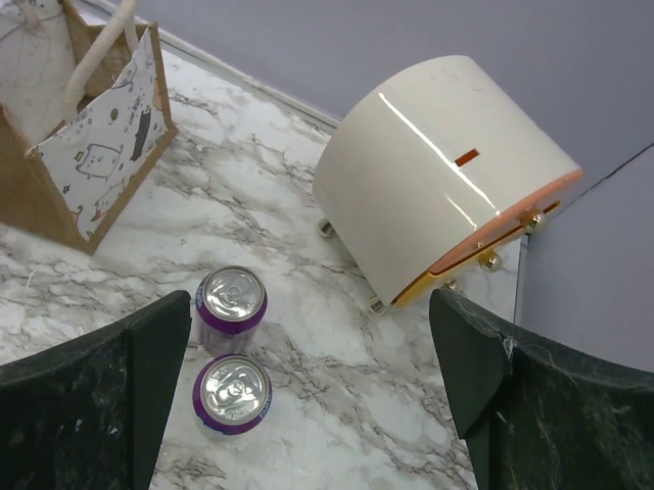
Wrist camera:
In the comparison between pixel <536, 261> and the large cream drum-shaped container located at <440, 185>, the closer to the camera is the large cream drum-shaped container located at <440, 185>.
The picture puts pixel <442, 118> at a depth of 36 centimeters.
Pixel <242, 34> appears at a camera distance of 62 centimeters.
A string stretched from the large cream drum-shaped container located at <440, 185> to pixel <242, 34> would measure 46 centimeters.
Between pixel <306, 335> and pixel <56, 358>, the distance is 41 centimeters.
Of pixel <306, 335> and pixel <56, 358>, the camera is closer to pixel <56, 358>.
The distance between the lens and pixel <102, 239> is 46 centimeters.
